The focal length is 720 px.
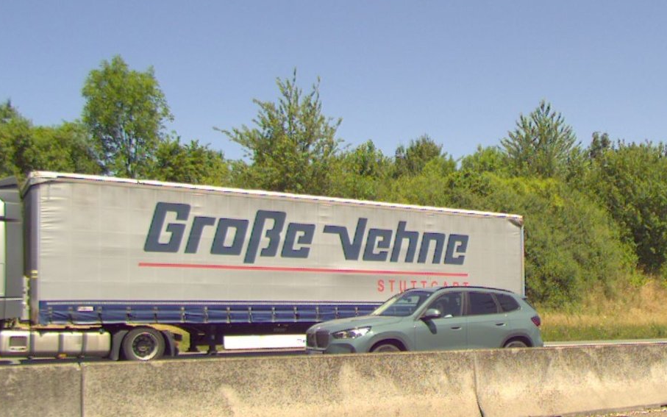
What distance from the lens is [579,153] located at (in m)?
49.8

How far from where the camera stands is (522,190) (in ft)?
132

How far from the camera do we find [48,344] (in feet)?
52.7

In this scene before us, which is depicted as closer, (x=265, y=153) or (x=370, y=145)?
(x=265, y=153)

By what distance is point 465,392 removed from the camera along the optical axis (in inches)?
300

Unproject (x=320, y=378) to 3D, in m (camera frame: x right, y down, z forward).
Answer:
(-0.11, 1.58, 6.94)

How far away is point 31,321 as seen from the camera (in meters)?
15.9

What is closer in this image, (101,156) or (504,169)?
(101,156)

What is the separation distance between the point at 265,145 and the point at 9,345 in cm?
2071

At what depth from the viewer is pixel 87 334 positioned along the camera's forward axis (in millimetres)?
16323

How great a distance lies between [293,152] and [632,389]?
25875 mm

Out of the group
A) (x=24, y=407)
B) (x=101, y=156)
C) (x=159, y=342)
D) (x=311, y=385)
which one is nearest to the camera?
(x=24, y=407)

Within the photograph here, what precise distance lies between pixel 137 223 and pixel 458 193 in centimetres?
2361

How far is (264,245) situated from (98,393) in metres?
12.3

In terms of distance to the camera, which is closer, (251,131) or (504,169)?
(251,131)

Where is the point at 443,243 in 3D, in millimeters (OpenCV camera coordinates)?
(3213, 986, 20911)

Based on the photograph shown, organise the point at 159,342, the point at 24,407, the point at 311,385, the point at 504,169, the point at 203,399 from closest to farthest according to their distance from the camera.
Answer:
the point at 24,407 → the point at 203,399 → the point at 311,385 → the point at 159,342 → the point at 504,169

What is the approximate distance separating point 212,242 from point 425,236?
6.24 metres

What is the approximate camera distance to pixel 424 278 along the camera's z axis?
2046cm

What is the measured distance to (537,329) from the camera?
42.0 feet

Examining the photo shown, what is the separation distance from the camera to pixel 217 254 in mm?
17791

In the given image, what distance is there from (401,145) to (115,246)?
3587 centimetres

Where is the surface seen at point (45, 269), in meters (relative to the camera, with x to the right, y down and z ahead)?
(-6.09, 1.28, 16.08)
